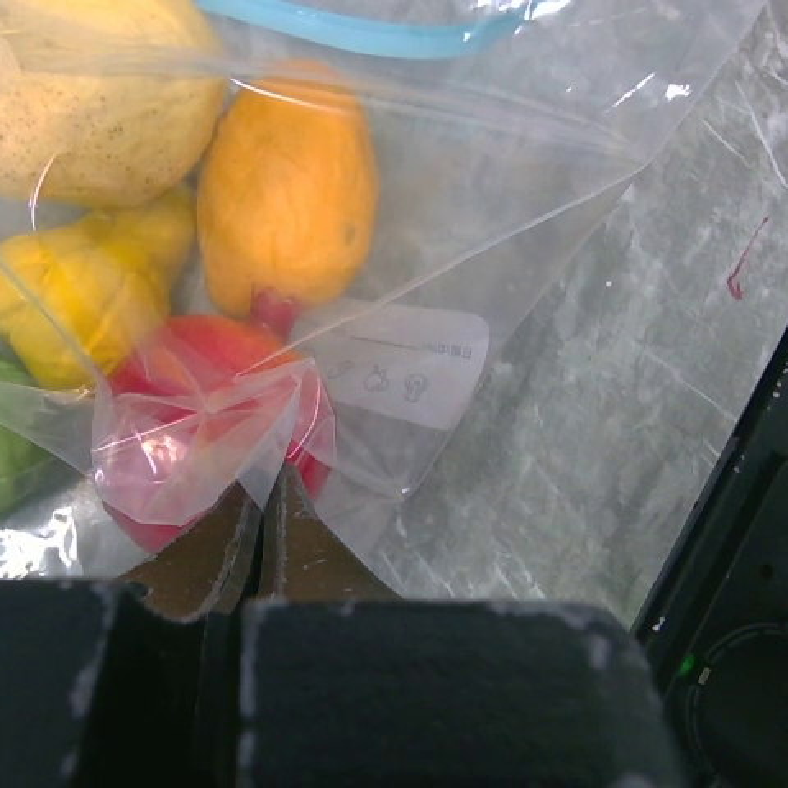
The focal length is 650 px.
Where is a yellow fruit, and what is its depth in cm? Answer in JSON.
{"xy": [289, 181], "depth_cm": 20.0}
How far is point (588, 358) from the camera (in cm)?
27.1
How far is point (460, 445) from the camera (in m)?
0.263
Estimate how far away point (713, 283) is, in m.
0.279
